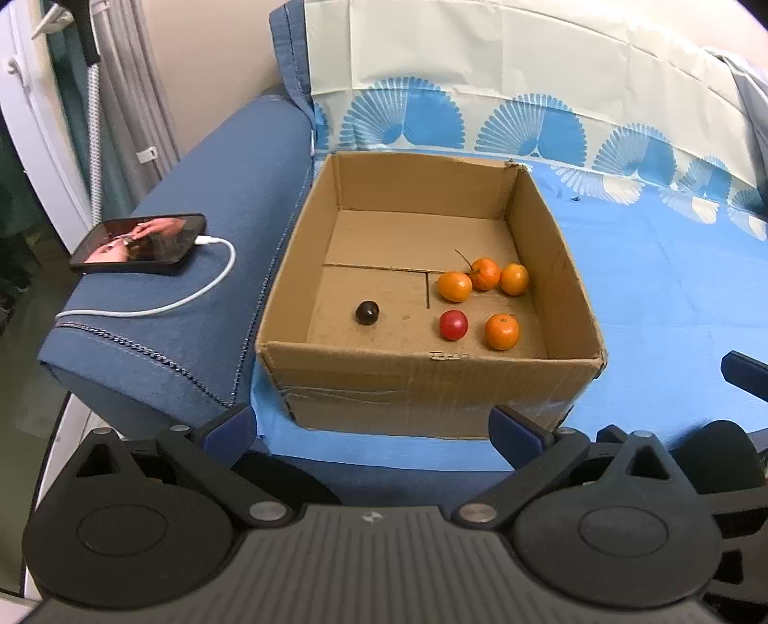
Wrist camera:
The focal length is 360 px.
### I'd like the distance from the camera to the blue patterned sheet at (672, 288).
44.9 cm

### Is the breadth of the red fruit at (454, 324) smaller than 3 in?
yes

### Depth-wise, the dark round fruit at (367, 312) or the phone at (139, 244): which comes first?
the phone

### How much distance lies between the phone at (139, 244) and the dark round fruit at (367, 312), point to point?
25.1 cm

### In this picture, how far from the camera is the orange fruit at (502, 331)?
35.0 cm

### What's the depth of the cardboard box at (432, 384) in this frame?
27.2 cm

